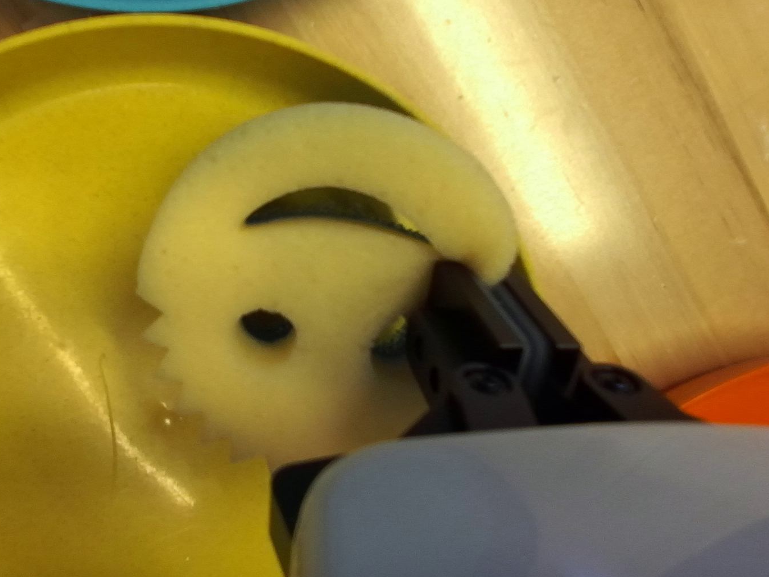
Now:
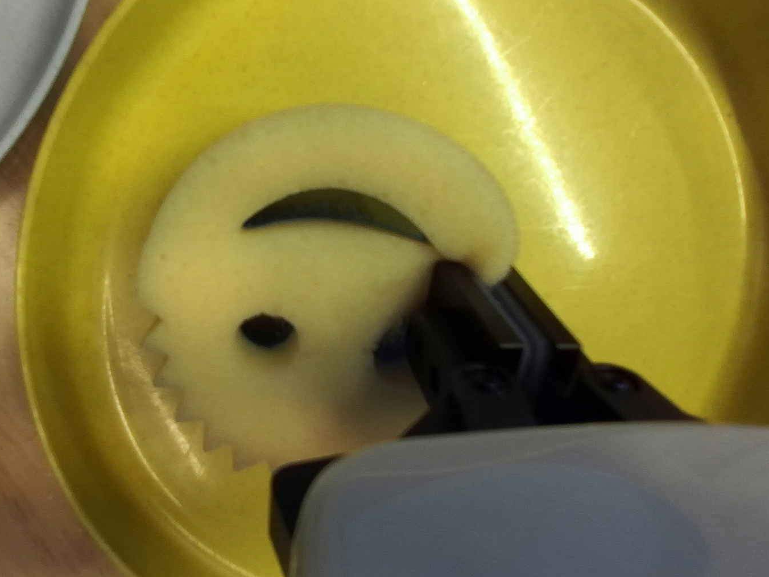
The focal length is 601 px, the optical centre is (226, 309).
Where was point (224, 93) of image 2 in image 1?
out of view
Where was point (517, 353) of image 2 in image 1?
on the gripper
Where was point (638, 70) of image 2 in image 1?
hidden
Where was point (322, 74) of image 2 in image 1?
[38, 219]
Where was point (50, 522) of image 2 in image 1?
out of view
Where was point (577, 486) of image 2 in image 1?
on the gripper
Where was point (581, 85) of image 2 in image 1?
hidden
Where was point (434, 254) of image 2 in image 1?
moved
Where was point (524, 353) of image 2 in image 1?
on the gripper
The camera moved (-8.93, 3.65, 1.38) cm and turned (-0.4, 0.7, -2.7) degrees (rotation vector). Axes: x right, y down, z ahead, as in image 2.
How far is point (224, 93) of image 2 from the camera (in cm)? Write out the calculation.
Match in image 1: out of view, so can't triangulate
Depth by eye ≈ 17.7 cm
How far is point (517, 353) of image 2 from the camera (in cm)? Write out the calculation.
Match in image 1: it moves with the camera, so can't triangulate
Depth by eye ≈ 11.4 cm
